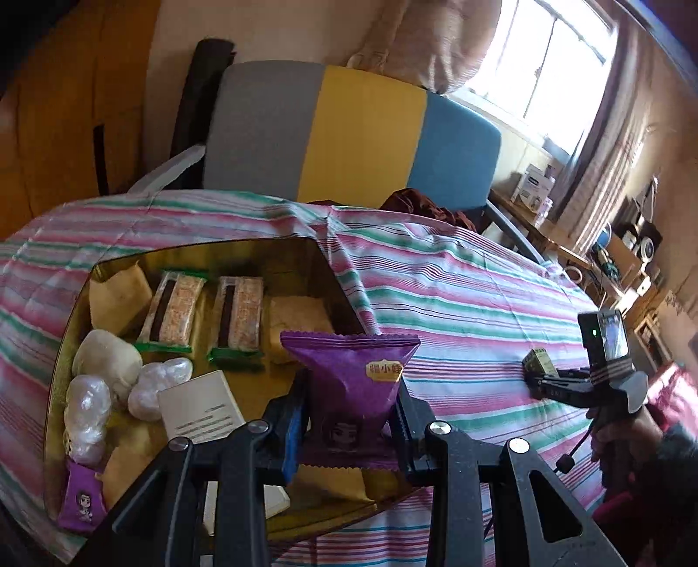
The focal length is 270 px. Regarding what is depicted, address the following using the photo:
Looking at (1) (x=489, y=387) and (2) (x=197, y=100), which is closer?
(1) (x=489, y=387)

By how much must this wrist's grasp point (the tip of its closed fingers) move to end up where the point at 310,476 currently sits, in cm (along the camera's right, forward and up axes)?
(-2.8, 4.5, -9.8)

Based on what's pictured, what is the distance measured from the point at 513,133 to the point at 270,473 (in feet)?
5.339

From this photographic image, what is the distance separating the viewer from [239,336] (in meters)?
0.228

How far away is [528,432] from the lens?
9.40 inches

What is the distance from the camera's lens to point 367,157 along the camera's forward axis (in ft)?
2.745

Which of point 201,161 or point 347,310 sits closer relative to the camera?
point 347,310

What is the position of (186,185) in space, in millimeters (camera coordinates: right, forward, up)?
(-608, 812, 455)

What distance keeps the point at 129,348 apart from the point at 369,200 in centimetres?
91.0

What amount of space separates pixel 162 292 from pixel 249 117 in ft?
2.678

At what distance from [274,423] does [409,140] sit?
99.4 centimetres

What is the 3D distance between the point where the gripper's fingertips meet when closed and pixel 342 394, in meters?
0.040

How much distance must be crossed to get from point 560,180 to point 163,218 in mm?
1923

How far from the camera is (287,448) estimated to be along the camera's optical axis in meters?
0.070

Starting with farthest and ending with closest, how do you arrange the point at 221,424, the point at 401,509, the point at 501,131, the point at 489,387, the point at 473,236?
1. the point at 501,131
2. the point at 473,236
3. the point at 489,387
4. the point at 401,509
5. the point at 221,424

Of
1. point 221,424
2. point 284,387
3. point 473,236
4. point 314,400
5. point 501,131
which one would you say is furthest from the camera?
point 501,131

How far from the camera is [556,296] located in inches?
21.02

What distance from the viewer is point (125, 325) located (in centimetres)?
19.8

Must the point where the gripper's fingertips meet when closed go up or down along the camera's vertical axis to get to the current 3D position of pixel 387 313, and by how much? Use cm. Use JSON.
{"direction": "up", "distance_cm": 2.4}

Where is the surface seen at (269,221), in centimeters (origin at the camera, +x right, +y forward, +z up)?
(-12.6, 41.0, 13.6)

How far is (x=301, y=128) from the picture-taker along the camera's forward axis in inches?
29.90

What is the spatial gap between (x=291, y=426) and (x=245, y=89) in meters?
1.037

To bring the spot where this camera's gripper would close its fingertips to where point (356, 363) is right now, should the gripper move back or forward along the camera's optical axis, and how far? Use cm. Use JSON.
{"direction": "back", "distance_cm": 3.5}

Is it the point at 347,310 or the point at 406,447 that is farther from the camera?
the point at 347,310

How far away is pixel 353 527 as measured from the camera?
149 millimetres

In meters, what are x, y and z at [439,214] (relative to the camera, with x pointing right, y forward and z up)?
(0.257, 0.681, 0.250)

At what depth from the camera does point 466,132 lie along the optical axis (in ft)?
2.648
